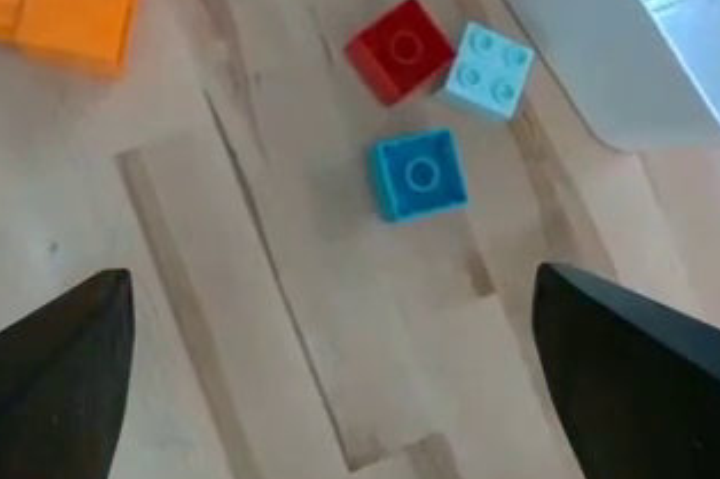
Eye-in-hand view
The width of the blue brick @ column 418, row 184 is 3.6 cm.
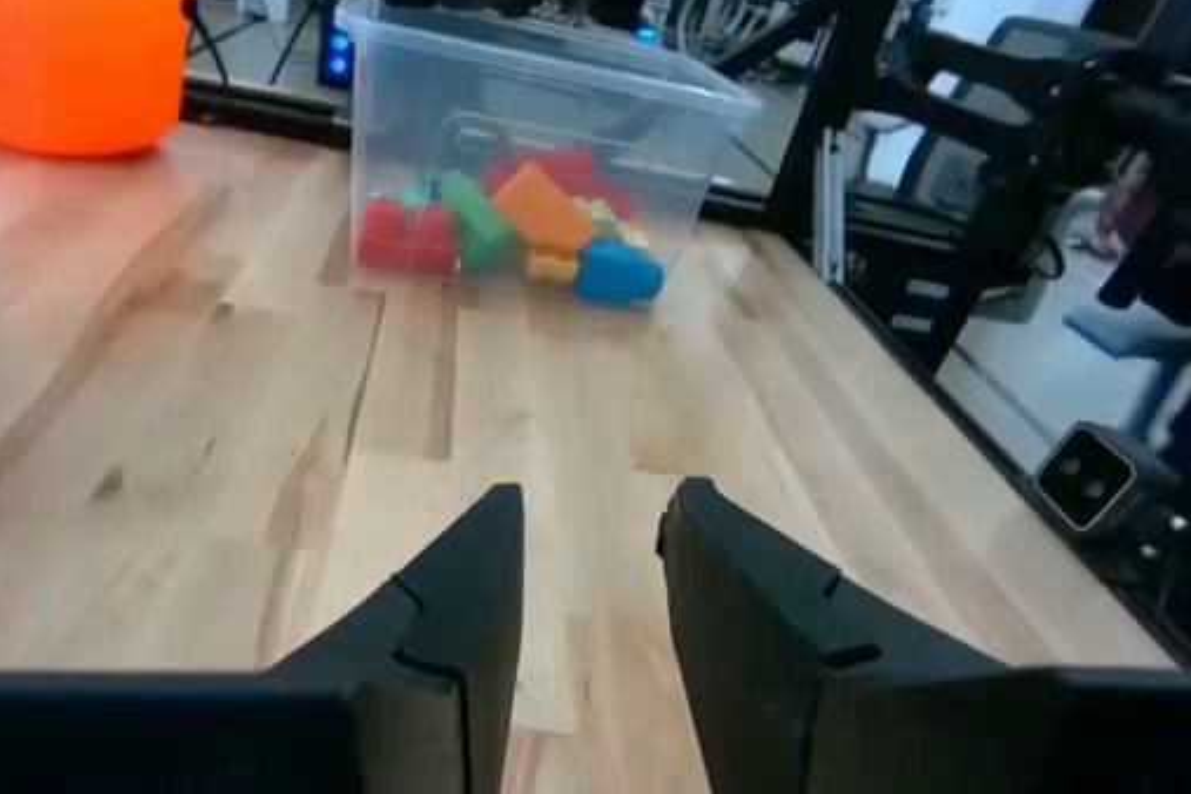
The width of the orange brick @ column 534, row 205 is 3.8 cm.
